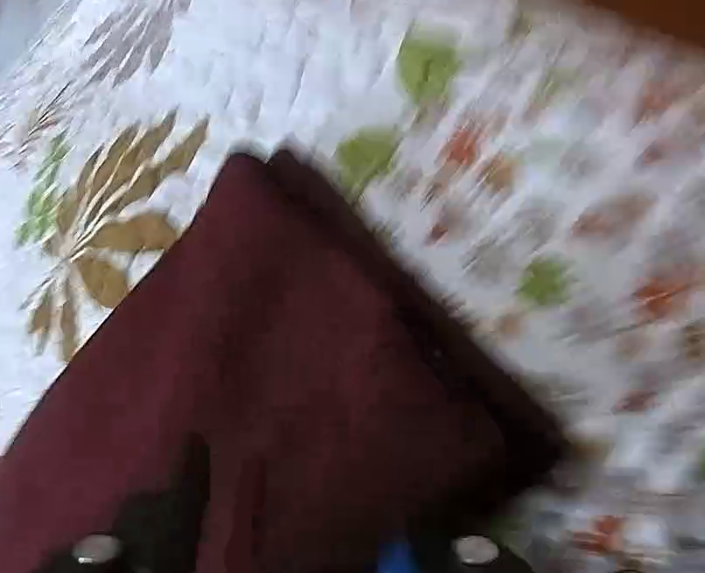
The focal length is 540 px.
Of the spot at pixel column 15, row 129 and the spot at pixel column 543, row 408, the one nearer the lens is the spot at pixel column 543, row 408.
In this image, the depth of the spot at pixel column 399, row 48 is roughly one hundred ninety-eight millimetres.
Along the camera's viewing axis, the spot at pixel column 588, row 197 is one hundred forty-four millimetres out.
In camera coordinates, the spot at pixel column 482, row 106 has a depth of one hundred seventy-one millimetres.
